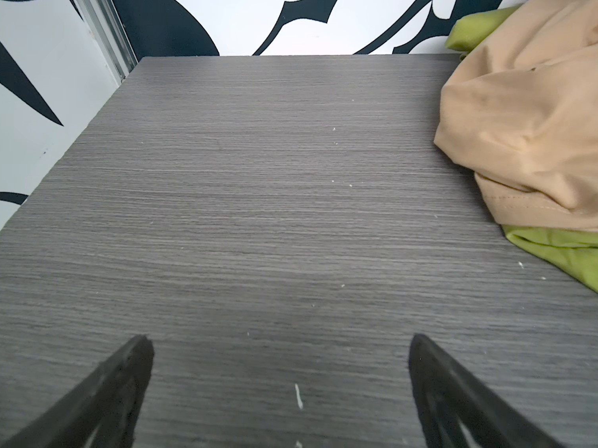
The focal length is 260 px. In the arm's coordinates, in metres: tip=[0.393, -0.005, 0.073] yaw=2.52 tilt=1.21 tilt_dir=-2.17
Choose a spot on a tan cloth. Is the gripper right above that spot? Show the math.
Tan cloth: pixel (544, 95)
Going straight down, the gripper lands at: (278, 390)
Error right in the picture ~ 0.191 m
Error up in the picture ~ 0.149 m
Picture right, in the arm's axes = (cos(yaw), sin(yaw)) = (cos(2.52), sin(2.52)) = (-0.813, 0.582)
Picture up, in the arm's axes = (-sin(yaw), cos(yaw)) = (-0.582, -0.813)
Move = error right * picture right + error up * picture up = 0.191 * (-0.813, 0.582) + 0.149 * (-0.582, -0.813) = (-0.242, -0.010) m
Goal = tip + move = (0.393, -0.005) + (-0.242, -0.010) = (0.151, -0.015) m
Distance to move = sqrt((-0.242)**2 + (-0.010)**2) = 0.242 m
Lined up (within 0.02 m)? 0.242 >= 0.02, so no
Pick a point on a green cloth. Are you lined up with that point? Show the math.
Green cloth: pixel (473, 28)
Going straight down, the gripper lands at: (278, 390)
Error right in the picture ~ 0.221 m
Error up in the picture ~ 0.301 m
Picture right, in the arm's axes = (cos(yaw), sin(yaw)) = (cos(2.52), sin(2.52)) = (-0.813, 0.582)
Picture up, in the arm's axes = (-sin(yaw), cos(yaw)) = (-0.582, -0.813)
Move = error right * picture right + error up * picture up = 0.221 * (-0.813, 0.582) + 0.301 * (-0.582, -0.813) = (-0.355, -0.116) m
Goal = tip + move = (0.393, -0.005) + (-0.355, -0.116) = (0.038, -0.121) m
Distance to move = sqrt((-0.355)**2 + (-0.116)**2) = 0.373 m
Lined up (within 0.02 m)? 0.373 >= 0.02, so no
